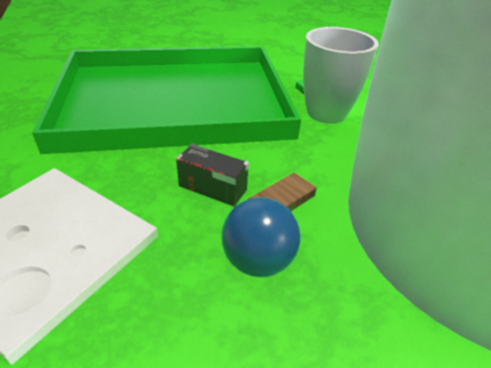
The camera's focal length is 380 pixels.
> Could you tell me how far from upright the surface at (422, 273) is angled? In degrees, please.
5
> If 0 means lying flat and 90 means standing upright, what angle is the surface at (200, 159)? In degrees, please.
1
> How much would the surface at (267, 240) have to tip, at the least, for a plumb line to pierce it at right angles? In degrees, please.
46
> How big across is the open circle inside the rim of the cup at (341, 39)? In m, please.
0.064
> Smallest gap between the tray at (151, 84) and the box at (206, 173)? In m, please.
0.041
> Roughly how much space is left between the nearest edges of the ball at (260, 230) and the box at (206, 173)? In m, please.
0.031
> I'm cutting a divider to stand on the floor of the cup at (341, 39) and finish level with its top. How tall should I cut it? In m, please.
0.079
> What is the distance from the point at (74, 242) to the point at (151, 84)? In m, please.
0.258
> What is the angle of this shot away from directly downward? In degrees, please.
49
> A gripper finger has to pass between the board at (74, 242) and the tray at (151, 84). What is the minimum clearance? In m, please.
0.035
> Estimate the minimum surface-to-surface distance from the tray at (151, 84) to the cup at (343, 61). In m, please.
0.017
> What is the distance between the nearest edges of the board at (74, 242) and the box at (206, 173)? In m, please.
0.051
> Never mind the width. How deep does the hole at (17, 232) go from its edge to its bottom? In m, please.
0.007
